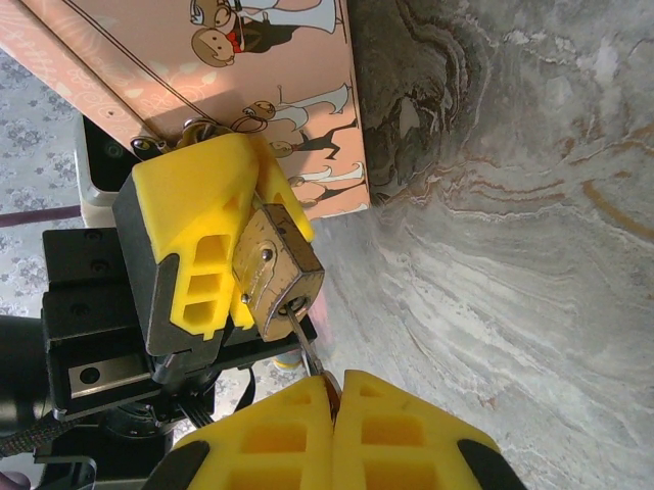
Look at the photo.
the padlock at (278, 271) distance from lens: 4.3 inches
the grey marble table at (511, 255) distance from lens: 5.0 inches
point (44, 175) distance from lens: 26.4 inches
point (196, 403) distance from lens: 7.9 inches
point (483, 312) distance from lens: 5.7 inches
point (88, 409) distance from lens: 5.2 inches
